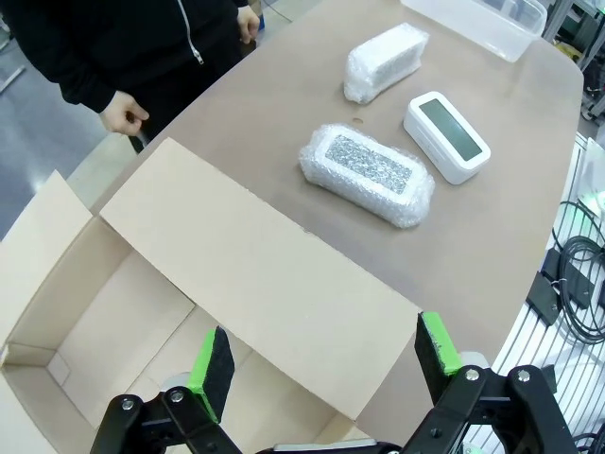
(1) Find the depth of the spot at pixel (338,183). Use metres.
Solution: About 0.388 meters.
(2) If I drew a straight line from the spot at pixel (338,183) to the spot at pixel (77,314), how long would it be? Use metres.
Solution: Around 0.387 meters.
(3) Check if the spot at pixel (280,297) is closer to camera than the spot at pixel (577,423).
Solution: yep
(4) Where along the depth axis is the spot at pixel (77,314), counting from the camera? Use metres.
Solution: Approximately 0.384 meters.
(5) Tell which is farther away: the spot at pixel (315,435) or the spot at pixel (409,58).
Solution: Looks like the spot at pixel (409,58).
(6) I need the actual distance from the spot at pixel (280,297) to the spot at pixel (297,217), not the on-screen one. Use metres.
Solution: Looks like 0.130 meters.
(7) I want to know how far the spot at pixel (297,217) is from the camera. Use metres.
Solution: Depth: 0.397 meters.
